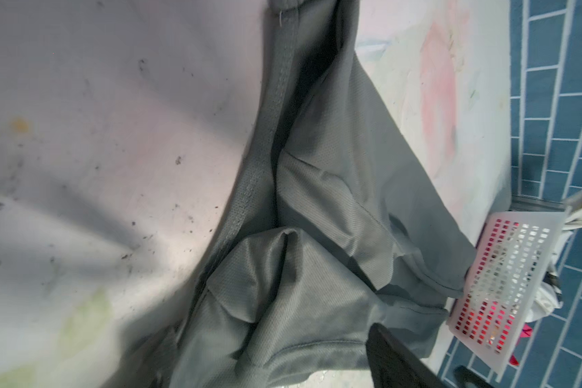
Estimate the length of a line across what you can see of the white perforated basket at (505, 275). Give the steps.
Real size ~ 29.3 cm
Opposite edges: (474, 352), (529, 212)
Size in pixels = sqrt((529 - 474)**2 + (352 - 212)**2) = 150 px
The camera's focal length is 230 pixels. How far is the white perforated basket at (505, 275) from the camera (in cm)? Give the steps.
Depth = focal length * real size / size in pixels = 230 * 29.3 / 150 = 44.9 cm
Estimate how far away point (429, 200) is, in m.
0.285
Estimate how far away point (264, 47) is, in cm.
11.9
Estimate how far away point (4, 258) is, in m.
0.082
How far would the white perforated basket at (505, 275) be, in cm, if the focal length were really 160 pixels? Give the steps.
Depth = focal length * real size / size in pixels = 160 * 29.3 / 150 = 31.3 cm
